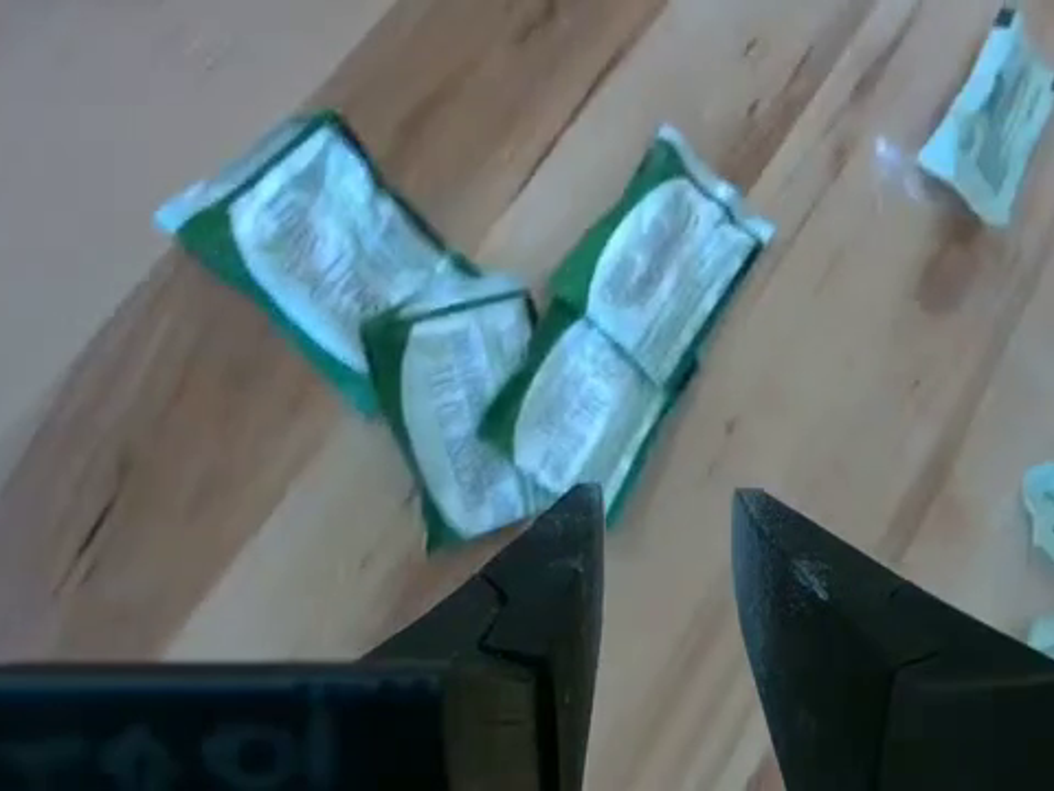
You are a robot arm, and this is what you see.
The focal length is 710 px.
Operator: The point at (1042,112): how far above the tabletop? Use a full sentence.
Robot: Measured up from the tabletop, the point at (1042,112) is at 0.0 cm.
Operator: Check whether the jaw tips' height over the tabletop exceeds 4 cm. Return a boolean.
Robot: true
